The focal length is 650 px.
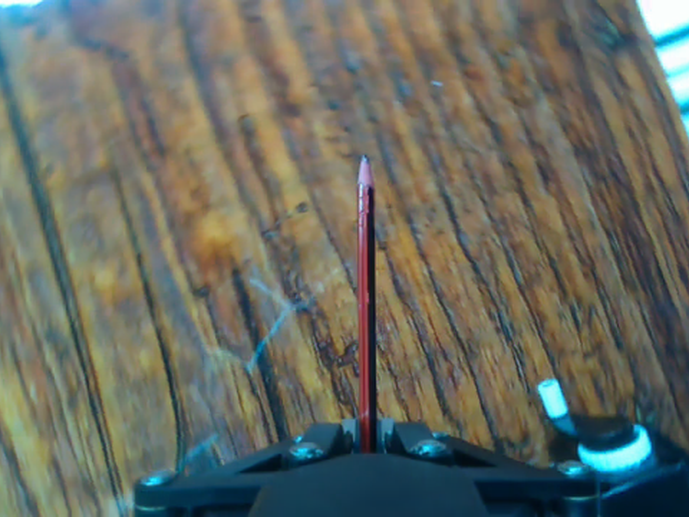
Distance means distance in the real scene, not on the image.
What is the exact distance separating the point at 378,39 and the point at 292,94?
0.184 ft

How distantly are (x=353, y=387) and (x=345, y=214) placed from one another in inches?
3.79

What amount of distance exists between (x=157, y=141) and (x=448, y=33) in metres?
0.17

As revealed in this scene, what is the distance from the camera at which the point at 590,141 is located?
35.5cm

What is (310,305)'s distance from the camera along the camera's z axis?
36.2 centimetres

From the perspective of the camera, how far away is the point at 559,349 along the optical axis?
360mm

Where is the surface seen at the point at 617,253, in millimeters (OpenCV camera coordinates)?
(154, -3, 357)

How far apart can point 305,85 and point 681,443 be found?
0.29m

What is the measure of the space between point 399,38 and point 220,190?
0.424 feet

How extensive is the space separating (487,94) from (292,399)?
0.662 ft

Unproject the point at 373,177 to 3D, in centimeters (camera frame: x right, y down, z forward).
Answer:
(1.6, -4.5, 35.8)

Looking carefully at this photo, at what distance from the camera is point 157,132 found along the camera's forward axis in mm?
360

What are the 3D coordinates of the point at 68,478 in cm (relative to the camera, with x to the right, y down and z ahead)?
(-15.2, 12.1, 36.9)

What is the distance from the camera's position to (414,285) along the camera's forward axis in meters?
0.36

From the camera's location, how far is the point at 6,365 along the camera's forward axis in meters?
0.37

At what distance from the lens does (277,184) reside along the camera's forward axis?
1.180 feet

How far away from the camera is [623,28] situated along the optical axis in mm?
352

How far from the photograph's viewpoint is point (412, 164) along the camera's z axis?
35.8cm
